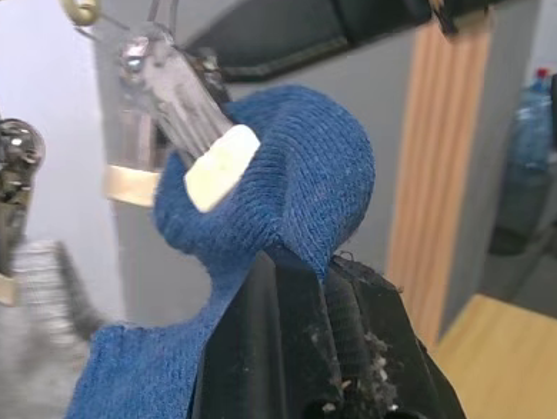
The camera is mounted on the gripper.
- the surface at (274, 190) depth value: 10.7 cm
- deeper of the upward-pointing blue sock seen at (270, 180) and the surface at (172, 198): the surface at (172, 198)
- the upward-pointing blue sock seen at (270, 180) / the surface at (252, 193) distance: 0.4 cm
- range to the surface at (327, 196): 10.1 cm
- distance the surface at (274, 190) to the surface at (279, 65): 6.9 cm
- sensor-to-surface at (252, 193) distance: 10.7 cm
